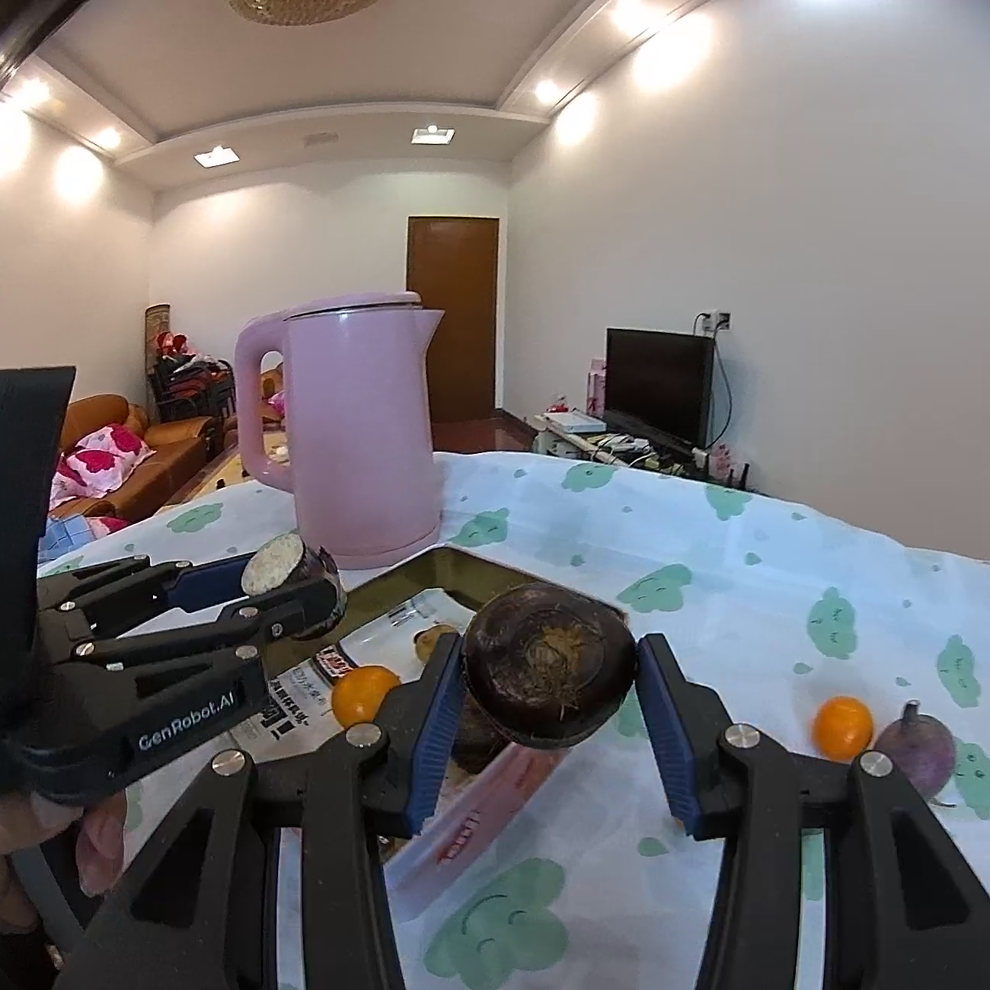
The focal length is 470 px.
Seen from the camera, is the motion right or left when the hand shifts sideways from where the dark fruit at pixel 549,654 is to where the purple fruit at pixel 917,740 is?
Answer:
right
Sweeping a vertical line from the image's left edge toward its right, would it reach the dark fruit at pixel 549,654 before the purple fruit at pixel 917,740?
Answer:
yes
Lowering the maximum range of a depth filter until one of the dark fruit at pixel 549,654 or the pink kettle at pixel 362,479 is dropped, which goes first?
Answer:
the pink kettle
